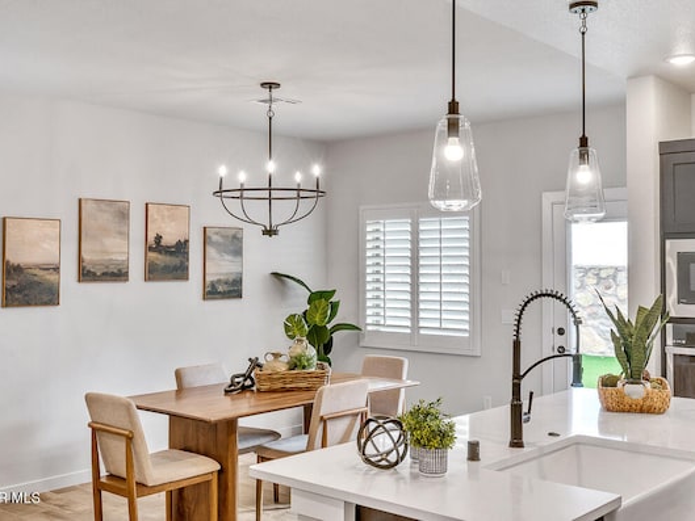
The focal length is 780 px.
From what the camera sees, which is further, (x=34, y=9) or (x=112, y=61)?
(x=112, y=61)

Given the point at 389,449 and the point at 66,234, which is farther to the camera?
the point at 66,234

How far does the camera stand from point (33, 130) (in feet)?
17.0

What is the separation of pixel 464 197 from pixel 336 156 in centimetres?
501

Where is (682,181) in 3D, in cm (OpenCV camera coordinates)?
(184, -43, 423)

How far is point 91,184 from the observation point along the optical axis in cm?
547

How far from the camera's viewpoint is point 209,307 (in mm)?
6200

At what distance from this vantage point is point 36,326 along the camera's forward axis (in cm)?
517

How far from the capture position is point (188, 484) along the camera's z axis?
151 inches

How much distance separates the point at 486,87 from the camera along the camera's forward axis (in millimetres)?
4854

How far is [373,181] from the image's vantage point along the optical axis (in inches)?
271

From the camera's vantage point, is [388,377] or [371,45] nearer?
[371,45]

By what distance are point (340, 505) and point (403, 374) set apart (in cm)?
326

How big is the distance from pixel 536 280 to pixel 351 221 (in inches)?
75.7

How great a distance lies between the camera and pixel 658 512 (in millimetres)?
2178

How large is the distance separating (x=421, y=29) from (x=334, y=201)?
3.60 metres

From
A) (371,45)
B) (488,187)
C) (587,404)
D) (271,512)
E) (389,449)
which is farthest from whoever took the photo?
(488,187)

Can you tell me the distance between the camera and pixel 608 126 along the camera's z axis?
17.9 ft

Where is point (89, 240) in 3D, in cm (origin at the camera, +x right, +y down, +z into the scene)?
(-177, -14, 544)

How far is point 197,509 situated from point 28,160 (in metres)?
2.59

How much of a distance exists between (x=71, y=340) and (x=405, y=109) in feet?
9.22

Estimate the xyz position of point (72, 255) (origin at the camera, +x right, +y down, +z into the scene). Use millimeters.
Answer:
(-1860, -36, 5364)

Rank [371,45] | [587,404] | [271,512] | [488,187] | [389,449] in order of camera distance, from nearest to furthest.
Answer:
[389,449], [587,404], [371,45], [271,512], [488,187]
